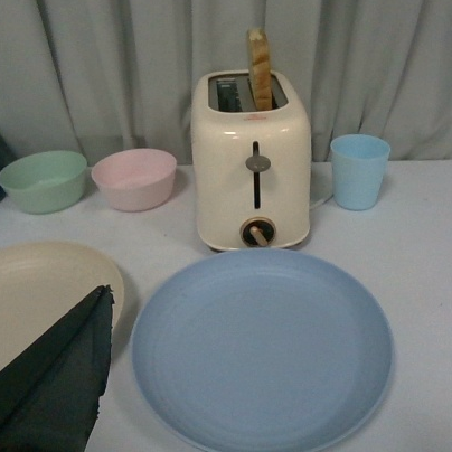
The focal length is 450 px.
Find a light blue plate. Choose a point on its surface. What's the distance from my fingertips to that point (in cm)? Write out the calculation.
Where the fingertips would meet: pixel (274, 289), depth ≈ 10.0 cm
Light blue plate: pixel (263, 350), depth ≈ 39.3 cm
Forward = object depth - fingertip depth = 39.3 - 10.0 = 29.3 cm
Right of the fingertips ≈ 1.3 cm
Down from the fingertips ≈ 12.0 cm
Straight-line distance = √(forward² + right² + down²) = √(29.3² + 1.3² + 12.0²) = 31.7 cm
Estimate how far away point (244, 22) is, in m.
0.576
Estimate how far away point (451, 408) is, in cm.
34.4
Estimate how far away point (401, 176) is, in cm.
66.0
